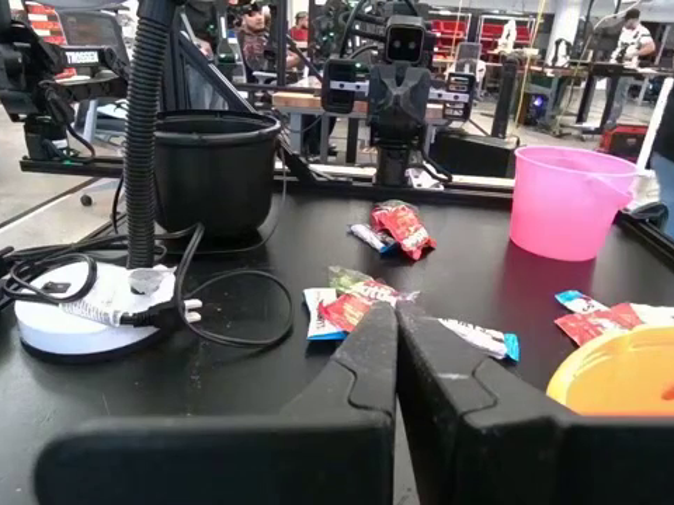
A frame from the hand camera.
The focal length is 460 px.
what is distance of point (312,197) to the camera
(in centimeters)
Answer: 73.4 centimeters.
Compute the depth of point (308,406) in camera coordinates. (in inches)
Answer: 2.4 inches.
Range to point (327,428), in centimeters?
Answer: 3.7 centimeters.
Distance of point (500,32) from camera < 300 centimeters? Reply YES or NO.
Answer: NO.
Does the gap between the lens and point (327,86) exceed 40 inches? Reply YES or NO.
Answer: NO.
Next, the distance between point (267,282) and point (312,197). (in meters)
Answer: 0.288 meters.
